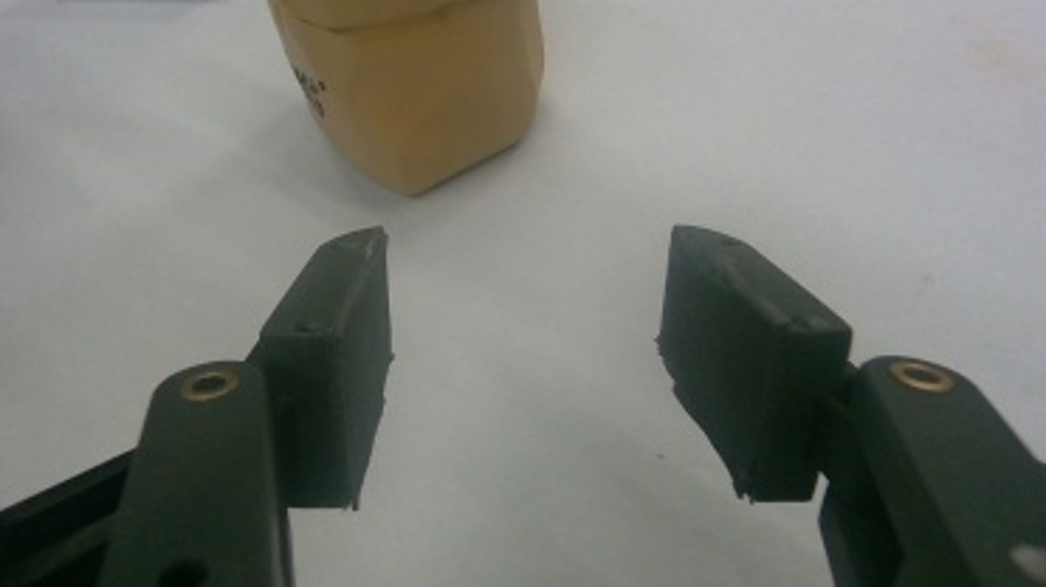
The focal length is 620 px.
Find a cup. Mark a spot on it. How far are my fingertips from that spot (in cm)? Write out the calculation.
Where the fingertips would meet: at (532, 315), depth ~ 11.2 cm
Cup: at (407, 49), depth ~ 14.5 cm
Ahead = object depth - fingertip depth = 14.5 - 11.2 = 3.3 cm
Right of the fingertips ~ -2.7 cm
Down from the fingertips ~ -6.1 cm
Total distance = sqrt(ahead**2 + right**2 + down**2) = sqrt(3.3**2 + (-2.7)**2 + (-6.1)**2) = 7.4 cm
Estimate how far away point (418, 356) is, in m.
0.16
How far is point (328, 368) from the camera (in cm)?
7.5
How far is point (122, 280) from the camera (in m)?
0.18
